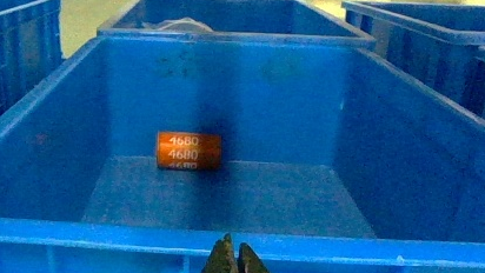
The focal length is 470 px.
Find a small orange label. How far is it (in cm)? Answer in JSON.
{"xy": [180, 150], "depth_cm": 57.4}
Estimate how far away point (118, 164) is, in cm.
60.0
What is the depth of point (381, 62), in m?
0.486
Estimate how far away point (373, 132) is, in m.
0.483
